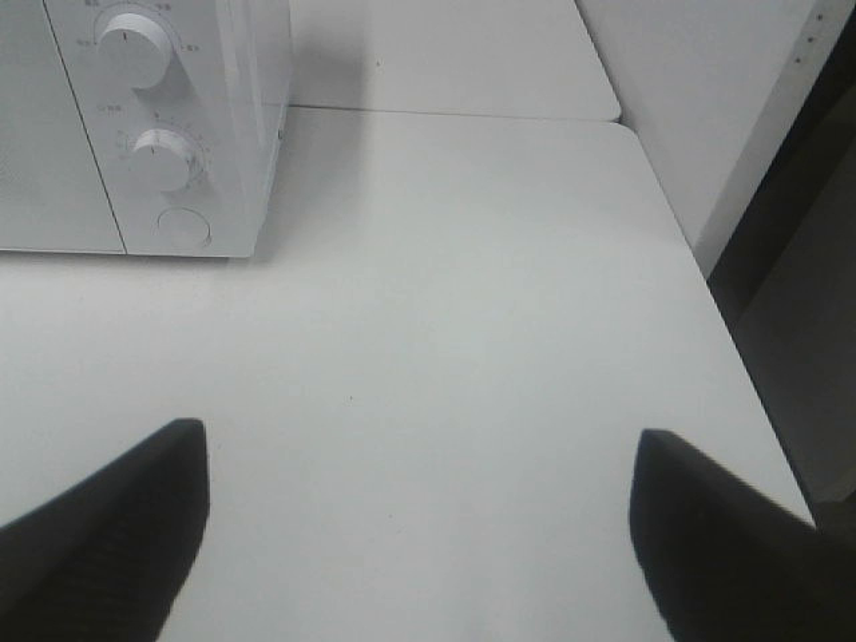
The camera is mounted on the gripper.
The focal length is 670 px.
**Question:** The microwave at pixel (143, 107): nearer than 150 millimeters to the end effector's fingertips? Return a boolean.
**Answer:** False

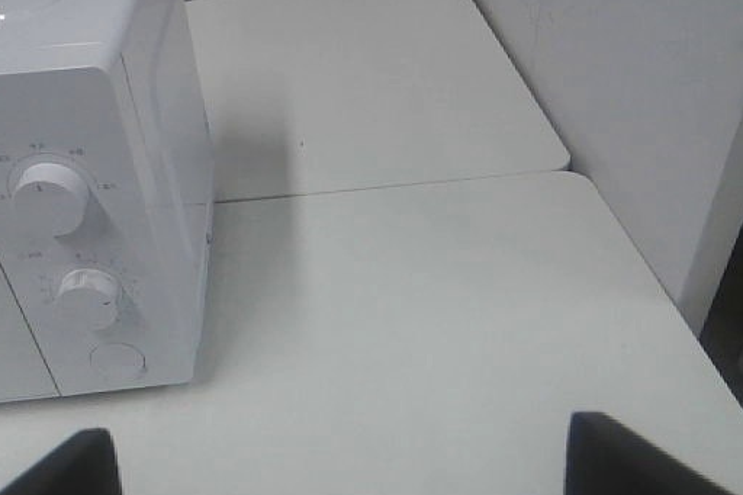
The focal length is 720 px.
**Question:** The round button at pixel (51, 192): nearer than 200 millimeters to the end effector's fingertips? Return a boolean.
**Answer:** False

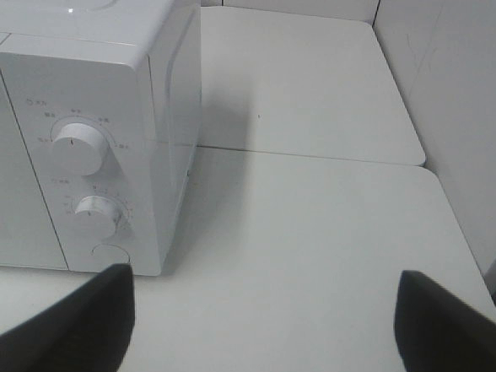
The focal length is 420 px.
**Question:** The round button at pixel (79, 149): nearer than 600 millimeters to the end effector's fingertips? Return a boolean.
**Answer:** True

